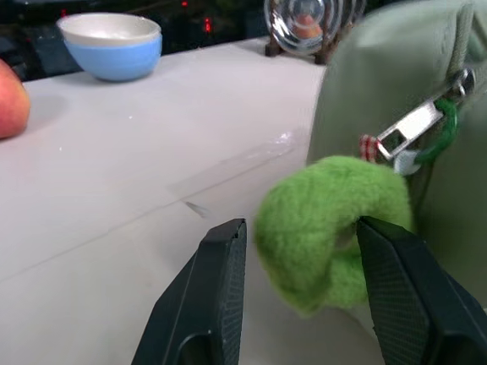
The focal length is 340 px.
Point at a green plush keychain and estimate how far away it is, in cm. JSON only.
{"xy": [334, 232], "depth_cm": 9.2}
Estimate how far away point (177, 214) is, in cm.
26.3
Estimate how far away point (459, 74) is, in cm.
9.8
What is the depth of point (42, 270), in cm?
21.7
